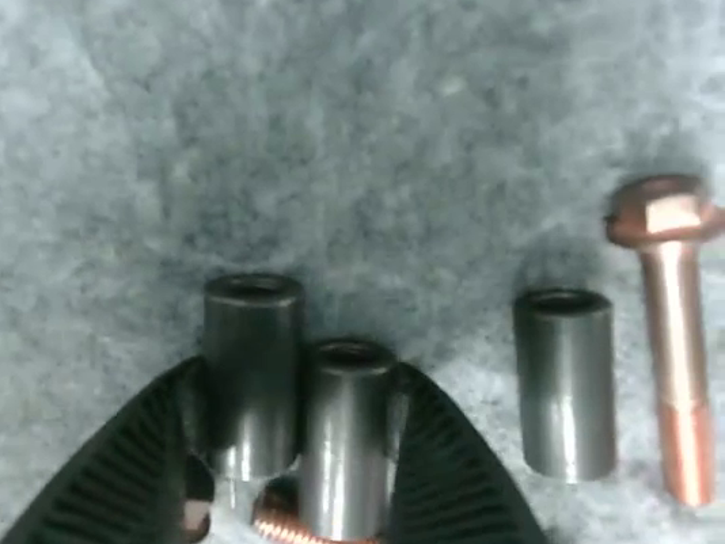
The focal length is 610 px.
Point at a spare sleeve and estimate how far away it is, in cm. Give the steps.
Pixel: (562, 381)
Edges: (562, 287), (568, 482)
Size in the image = √((568 - 562)² + (482 - 287)²) = 195 px
Actual size ≈ 4.0 cm
Distance = focal length · actual size / size in the image = 610 · 4.0 / 195 = 12.5 cm
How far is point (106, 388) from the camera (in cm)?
14.2
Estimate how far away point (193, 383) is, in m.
0.121
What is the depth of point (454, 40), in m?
0.124
